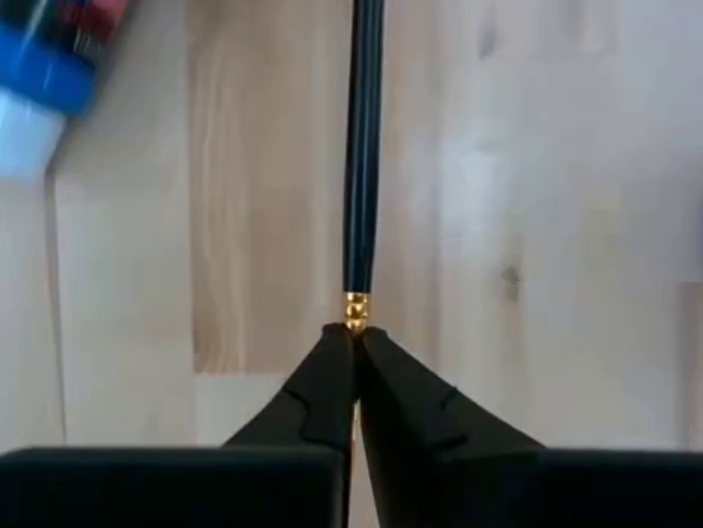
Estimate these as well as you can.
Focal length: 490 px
camera range to the thin black-handled paintbrush at (362, 143) (millimeters): 107
the thin black-handled paintbrush at (362, 143) distance from point (50, 256) (millimeters): 112
depth to point (436, 62) (millimeters): 155
point (50, 256) depth estimate (millimeters): 150
point (196, 253) depth value (millimeters): 153
point (478, 212) camera range (millimeters): 158
